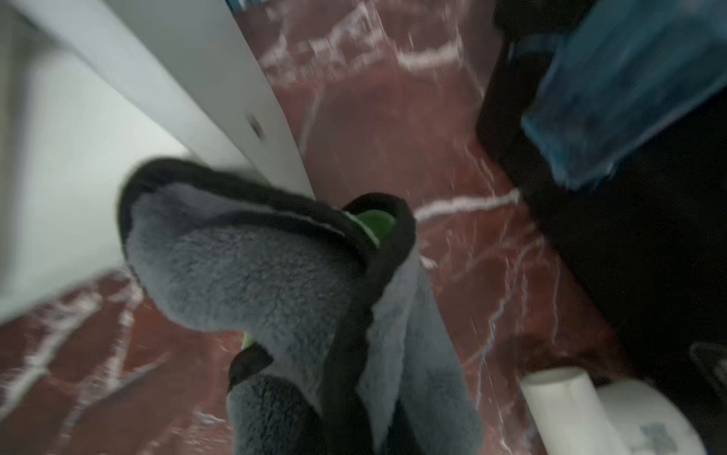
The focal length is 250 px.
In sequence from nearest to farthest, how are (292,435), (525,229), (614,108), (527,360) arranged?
1. (292,435)
2. (614,108)
3. (527,360)
4. (525,229)

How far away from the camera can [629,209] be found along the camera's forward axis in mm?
114

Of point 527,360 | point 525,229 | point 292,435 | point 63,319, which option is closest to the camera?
point 292,435

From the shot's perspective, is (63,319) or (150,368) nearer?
(150,368)

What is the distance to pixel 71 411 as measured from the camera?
0.20m

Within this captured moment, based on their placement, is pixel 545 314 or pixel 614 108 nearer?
pixel 614 108

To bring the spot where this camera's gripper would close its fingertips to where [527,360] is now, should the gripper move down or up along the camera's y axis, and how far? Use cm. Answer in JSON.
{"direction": "down", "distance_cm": 3.3}

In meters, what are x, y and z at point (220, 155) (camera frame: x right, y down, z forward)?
(-0.039, -0.018, 0.073)

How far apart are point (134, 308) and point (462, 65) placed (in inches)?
14.27

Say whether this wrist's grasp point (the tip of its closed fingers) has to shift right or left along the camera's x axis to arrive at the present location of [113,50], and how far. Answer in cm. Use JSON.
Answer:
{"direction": "left", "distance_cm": 4.8}

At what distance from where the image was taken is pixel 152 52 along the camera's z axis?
0.05m

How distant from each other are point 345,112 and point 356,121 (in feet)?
0.05

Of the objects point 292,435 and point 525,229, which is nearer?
point 292,435

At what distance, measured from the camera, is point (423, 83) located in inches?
9.77

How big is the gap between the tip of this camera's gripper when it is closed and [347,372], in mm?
47

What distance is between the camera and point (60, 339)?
0.22 metres

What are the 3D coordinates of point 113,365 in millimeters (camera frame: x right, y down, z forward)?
(-196, 106, 205)

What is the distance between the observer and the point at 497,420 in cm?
16.1

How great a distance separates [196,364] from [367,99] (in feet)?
0.85

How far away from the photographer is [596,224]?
0.446ft

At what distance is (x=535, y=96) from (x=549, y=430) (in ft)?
0.55

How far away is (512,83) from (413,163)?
90mm

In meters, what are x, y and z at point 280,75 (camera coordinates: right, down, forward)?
(-0.084, -0.150, 0.278)

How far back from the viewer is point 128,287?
0.22 m

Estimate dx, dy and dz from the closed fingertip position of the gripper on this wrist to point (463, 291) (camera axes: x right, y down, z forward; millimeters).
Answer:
(77, -5, 91)

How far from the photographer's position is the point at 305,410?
2.41 inches

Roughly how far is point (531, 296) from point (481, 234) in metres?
0.05
